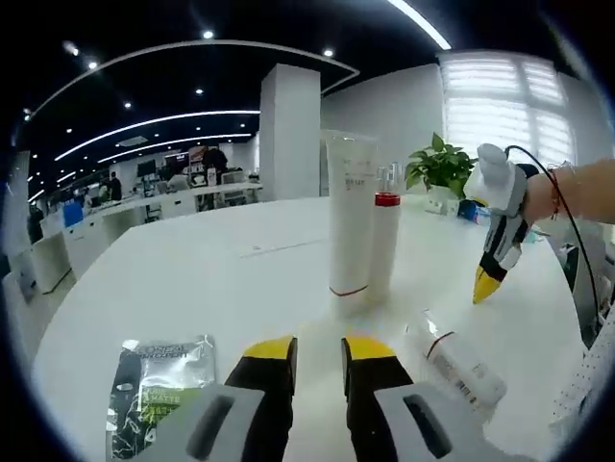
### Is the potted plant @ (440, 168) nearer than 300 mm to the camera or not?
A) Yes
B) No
B

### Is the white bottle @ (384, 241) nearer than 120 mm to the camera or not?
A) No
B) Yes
A

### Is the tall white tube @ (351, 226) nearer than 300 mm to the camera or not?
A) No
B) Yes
B

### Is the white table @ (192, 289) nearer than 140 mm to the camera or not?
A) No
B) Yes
A

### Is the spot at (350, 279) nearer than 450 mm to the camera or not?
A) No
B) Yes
B

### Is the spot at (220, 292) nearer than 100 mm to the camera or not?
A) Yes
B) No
B

